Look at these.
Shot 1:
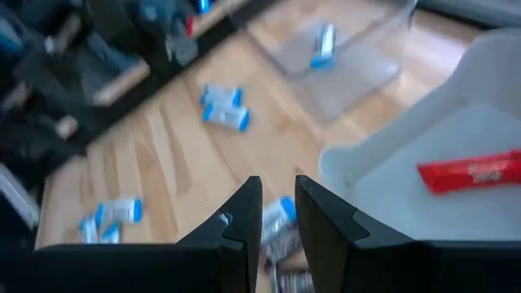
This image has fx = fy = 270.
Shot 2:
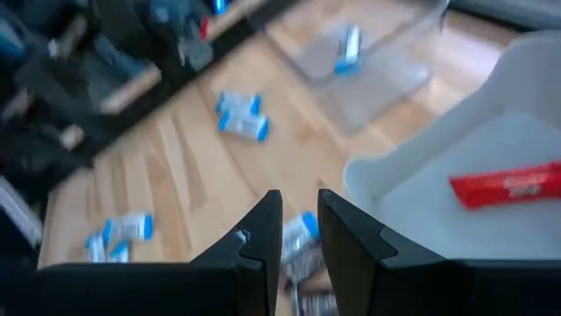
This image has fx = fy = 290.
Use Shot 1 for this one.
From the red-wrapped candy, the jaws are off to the left as seen in the photo.
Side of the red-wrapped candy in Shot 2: right.
